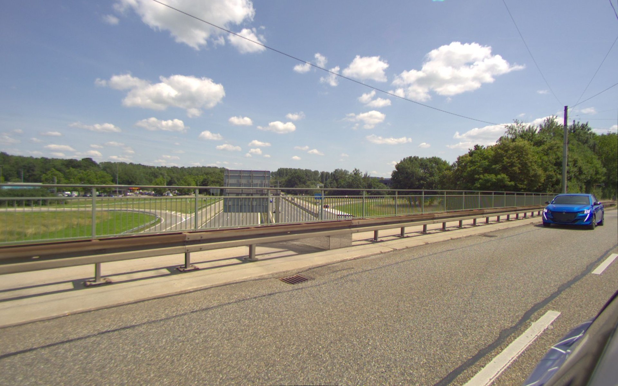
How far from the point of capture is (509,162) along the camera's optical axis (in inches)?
1484

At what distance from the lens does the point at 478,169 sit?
40.0 metres

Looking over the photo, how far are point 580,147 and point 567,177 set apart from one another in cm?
2585

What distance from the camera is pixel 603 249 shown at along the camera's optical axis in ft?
27.0

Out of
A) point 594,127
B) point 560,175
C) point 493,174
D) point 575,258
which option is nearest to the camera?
point 575,258

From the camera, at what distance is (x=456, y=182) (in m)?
46.2

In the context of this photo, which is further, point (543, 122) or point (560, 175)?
point (543, 122)

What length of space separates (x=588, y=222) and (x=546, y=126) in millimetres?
70657

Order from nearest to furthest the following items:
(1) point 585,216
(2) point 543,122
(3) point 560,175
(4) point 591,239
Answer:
1. (4) point 591,239
2. (1) point 585,216
3. (3) point 560,175
4. (2) point 543,122

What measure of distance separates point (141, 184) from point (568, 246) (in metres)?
11.3

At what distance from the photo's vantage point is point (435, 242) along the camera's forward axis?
9051mm

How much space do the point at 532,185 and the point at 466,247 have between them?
37.1m

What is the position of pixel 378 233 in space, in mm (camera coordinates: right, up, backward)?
(2054, -1183, -8978)

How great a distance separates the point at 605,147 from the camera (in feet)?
235

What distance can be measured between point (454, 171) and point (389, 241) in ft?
144

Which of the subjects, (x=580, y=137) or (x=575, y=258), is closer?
(x=575, y=258)

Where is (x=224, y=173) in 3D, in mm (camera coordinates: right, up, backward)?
(-8320, 1537, -32998)

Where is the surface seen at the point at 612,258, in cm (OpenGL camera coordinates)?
(691, -149, -717)

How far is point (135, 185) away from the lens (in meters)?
7.97

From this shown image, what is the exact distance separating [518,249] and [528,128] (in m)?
71.4

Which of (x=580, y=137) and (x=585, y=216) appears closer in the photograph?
(x=585, y=216)

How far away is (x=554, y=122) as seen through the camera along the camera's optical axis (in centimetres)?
6755

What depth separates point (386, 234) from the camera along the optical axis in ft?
32.3
